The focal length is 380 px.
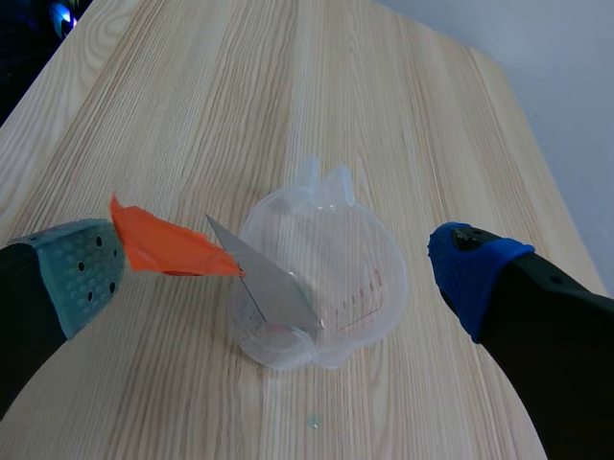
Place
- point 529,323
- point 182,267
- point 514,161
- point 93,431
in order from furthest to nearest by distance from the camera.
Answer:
point 514,161
point 93,431
point 182,267
point 529,323

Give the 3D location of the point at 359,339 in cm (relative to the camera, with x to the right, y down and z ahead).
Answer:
(2.2, 5.4, 18.0)

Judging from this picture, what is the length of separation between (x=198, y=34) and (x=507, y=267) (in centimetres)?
41.2

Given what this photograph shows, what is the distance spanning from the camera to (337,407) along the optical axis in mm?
249

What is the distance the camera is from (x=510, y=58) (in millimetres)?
684

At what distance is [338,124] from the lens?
0.407m

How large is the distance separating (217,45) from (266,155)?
0.152m

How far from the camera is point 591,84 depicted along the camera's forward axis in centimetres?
63.8

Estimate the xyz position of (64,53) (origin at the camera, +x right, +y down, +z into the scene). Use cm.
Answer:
(-20.9, -14.7, 31.1)

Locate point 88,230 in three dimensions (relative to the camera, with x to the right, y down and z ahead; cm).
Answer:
(-5.7, 0.1, 9.4)

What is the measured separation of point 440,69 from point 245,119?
37.4cm

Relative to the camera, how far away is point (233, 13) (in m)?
0.438

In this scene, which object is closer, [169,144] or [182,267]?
[182,267]

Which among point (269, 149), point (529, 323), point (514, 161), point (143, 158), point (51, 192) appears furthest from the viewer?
point (514, 161)

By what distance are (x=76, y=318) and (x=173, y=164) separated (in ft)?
0.736

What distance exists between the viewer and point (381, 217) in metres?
0.359

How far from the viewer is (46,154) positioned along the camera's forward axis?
26.0 centimetres

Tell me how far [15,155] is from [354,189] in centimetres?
26.7

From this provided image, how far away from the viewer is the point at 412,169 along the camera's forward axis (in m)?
0.416

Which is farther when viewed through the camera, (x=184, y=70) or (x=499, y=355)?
(x=184, y=70)

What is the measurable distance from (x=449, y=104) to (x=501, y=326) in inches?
20.08

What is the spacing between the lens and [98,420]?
195 millimetres

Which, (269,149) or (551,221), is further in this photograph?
(551,221)
